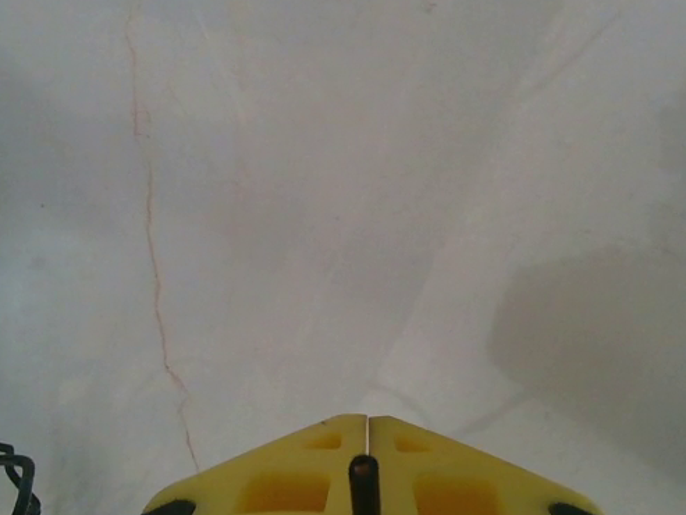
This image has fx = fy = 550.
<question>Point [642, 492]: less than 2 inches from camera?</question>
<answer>No.</answer>
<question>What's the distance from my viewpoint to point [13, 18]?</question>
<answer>About 7.6 inches.</answer>
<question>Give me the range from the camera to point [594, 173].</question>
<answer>About 3.7 inches.</answer>
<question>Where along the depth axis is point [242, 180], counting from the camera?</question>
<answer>About 5.6 inches.</answer>
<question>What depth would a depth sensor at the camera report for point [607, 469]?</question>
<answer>About 4.0 inches.</answer>
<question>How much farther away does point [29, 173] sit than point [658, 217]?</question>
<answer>About 4.5 inches.</answer>
